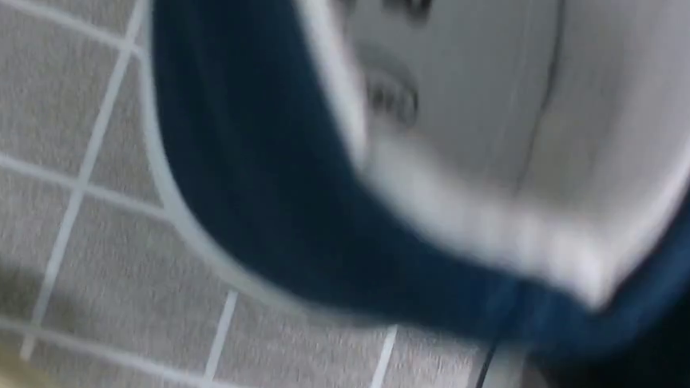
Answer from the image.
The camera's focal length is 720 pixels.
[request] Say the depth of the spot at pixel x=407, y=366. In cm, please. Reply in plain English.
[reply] The estimated depth of the spot at pixel x=407, y=366 from the camera is 21 cm.
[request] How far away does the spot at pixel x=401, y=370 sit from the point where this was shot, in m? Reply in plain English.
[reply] The spot at pixel x=401, y=370 has a depth from the camera of 0.21 m.
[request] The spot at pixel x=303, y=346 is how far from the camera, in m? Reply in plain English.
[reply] The spot at pixel x=303, y=346 sits 0.20 m from the camera.
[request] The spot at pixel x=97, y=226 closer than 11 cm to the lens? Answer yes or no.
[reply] no
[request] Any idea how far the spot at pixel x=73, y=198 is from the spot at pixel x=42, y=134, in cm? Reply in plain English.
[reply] The Euclidean distance from the spot at pixel x=73, y=198 to the spot at pixel x=42, y=134 measures 2 cm.
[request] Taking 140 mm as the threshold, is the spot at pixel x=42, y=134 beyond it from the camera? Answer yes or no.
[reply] yes
